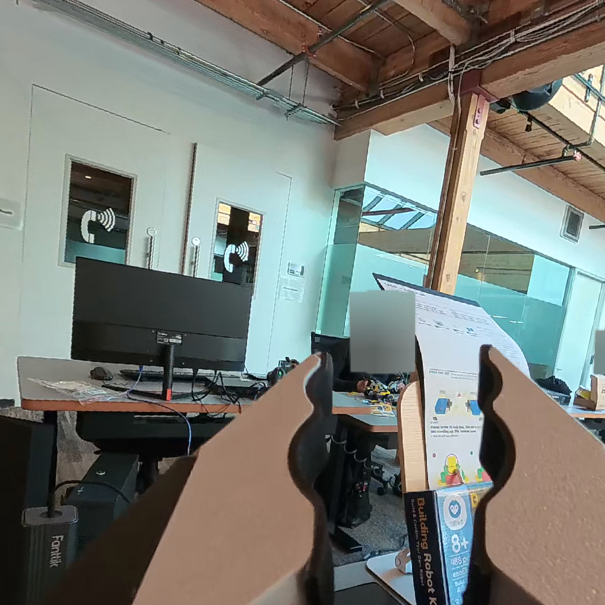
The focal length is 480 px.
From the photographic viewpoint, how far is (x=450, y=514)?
1.748 ft

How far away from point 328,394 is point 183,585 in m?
0.064

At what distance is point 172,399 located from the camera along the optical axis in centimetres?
171.9

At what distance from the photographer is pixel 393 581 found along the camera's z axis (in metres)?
0.693

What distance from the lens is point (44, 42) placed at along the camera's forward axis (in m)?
4.328

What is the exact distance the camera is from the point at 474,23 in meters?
3.631

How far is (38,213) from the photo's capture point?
432.6 cm

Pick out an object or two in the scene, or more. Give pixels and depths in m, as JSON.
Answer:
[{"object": "desk", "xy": [38, 395], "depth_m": 1.564}, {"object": "printed instruction sheet", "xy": [457, 382], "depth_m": 0.716}, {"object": "blue cardboard kit box", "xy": [441, 566], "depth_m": 0.500}, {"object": "monitor", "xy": [160, 312], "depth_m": 1.759}]

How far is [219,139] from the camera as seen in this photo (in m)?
4.870

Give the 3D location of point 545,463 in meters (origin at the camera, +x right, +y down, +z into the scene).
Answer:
(0.045, 0.030, 0.078)

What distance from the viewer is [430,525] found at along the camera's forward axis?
526 millimetres

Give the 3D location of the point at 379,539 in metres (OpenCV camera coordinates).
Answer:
(0.396, 1.254, 2.307)
